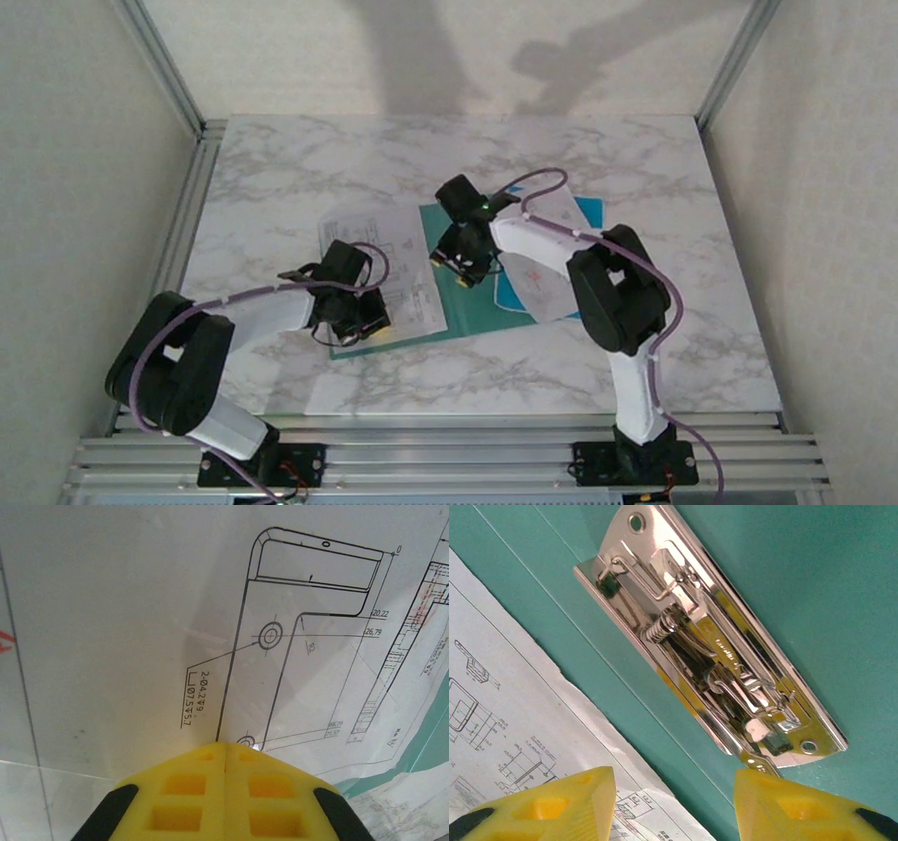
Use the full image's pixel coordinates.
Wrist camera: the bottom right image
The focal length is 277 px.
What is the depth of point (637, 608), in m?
0.086
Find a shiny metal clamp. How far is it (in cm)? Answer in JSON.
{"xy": [709, 645], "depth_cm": 8.3}
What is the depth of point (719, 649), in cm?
8.2
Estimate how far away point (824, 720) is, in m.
0.083
